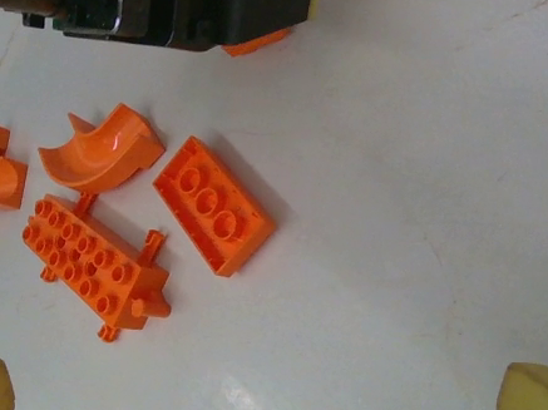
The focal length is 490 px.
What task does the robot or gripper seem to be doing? It seems to be picking up or sorting toy building blocks.
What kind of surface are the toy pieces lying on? They are lying on a plain, light grey or whitish surface.
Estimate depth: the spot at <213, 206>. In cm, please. about 21.6 centimetres
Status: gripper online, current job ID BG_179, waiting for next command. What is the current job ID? BG_179
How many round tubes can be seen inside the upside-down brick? Three
